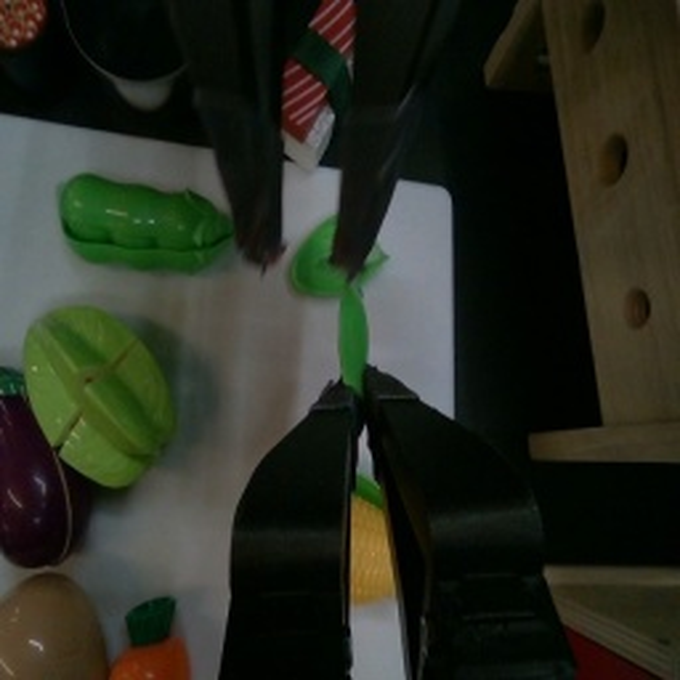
| distant one of the surface at column 391, row 272, the surface at column 104, row 569 | the surface at column 391, row 272 |
| true distance the surface at column 104, row 569 to the surface at column 511, row 580 | 0.19 m |
| distance camera to the surface at column 511, row 580 | 0.07 m |
| sensor-to-surface at column 641, row 240 distance | 0.17 m |
